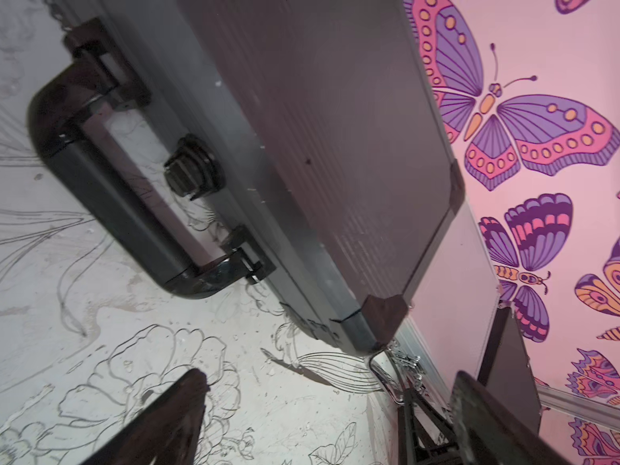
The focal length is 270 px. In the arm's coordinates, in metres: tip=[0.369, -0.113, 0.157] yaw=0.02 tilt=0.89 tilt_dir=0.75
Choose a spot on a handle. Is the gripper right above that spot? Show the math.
Handle: at (99, 80)
Spot straight below the gripper: (199, 317)
Gap right in the image ≈ -0.065 m
Gap up in the image ≈ 0.128 m
Image right, in the arm's axes = (cos(yaw), sin(yaw)) = (cos(0.02), sin(0.02)) = (1.000, 0.020)
Image up, in the arm's axes = (-sin(yaw), cos(yaw)) = (-0.020, 1.000)
Move = gap right × image right + gap up × image up = -0.065 × (1.000, 0.020) + 0.128 × (-0.020, 1.000) = (-0.068, 0.127) m
New position = tip + move = (0.369, -0.113) + (-0.068, 0.127) = (0.301, 0.014) m
Distance to move = √((-0.068)² + 0.127²) = 0.144 m
Lined up (within 0.02 m)? 0.144 ≥ 0.02, so no
